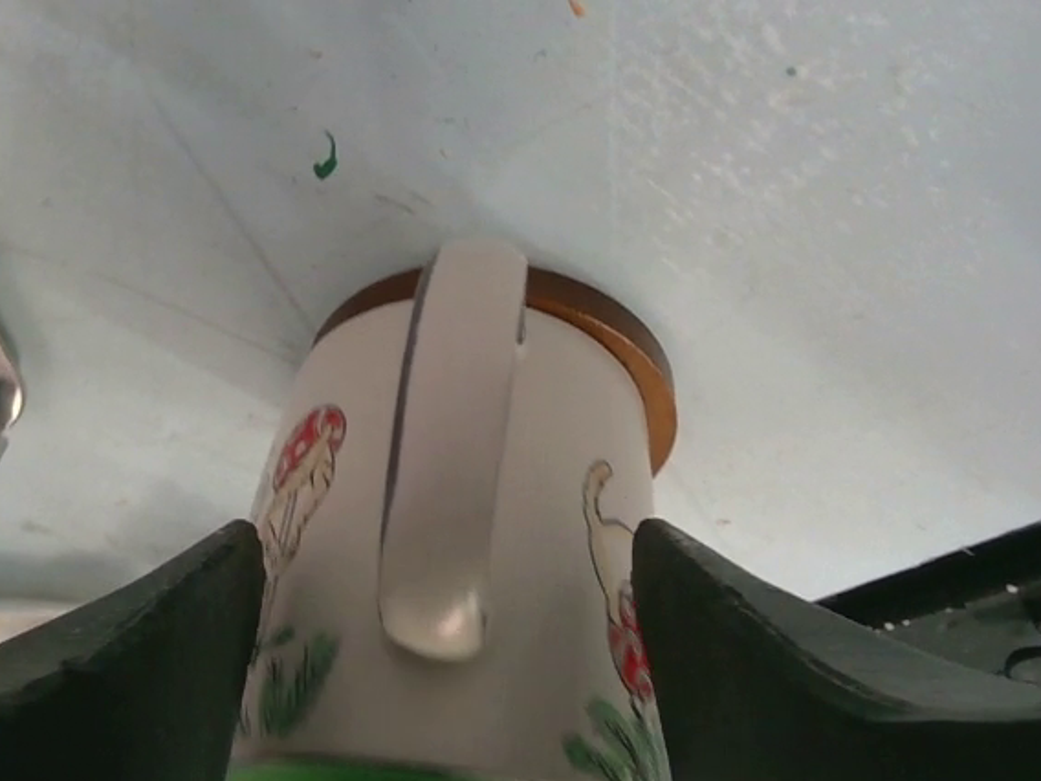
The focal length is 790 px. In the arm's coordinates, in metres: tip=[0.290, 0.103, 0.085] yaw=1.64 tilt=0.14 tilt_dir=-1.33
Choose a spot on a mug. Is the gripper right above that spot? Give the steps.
Mug: at (449, 747)
Spot straight below the gripper: (444, 536)
Error right in the picture ≈ 0.006 m
Error up in the picture ≈ 0.001 m
Picture right, in the arm's axes = (cos(yaw), sin(yaw)) = (cos(1.64), sin(1.64)) = (-0.069, 0.998)
Picture up, in the arm's axes = (-sin(yaw), cos(yaw)) = (-0.998, -0.069)
Move = error right × picture right + error up × picture up = 0.006 × (-0.069, 0.998) + 0.001 × (-0.998, -0.069) = (-0.001, 0.006) m
New position = tip + move = (0.290, 0.103) + (-0.001, 0.006) = (0.289, 0.109) m
Distance to move = √((-0.001)² + 0.006²) = 0.006 m
Lined up (within 0.02 m)? 0.006 < 0.02, so yes
